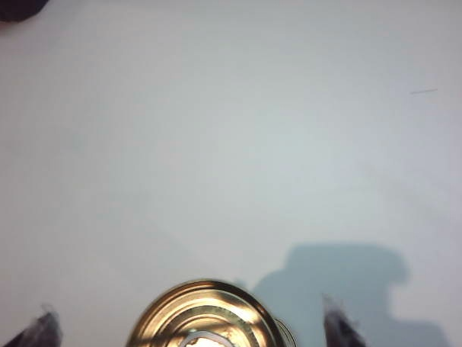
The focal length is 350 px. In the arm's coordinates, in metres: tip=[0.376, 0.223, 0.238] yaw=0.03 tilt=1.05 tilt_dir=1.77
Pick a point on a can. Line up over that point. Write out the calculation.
Can: at (205, 322)
Spot straight below the gripper: (218, 326)
Error right in the picture ≈ -0.004 m
Error up in the picture ≈ 0.001 m
Picture right, in the arm's axes = (cos(yaw), sin(yaw)) = (cos(0.03), sin(0.03)) = (1.000, 0.030)
Picture up, in the arm's axes = (-sin(yaw), cos(yaw)) = (-0.030, 1.000)
Move = error right × picture right + error up × picture up = -0.004 × (1.000, 0.030) + 0.001 × (-0.030, 1.000) = (-0.004, 0.001) m
New position = tip + move = (0.376, 0.223) + (-0.004, 0.001) = (0.372, 0.224) m
Distance to move = √((-0.004)² + 0.001²) = 0.004 m
Lined up before moving (within 0.02 m)? 0.004 < 0.02, so yes
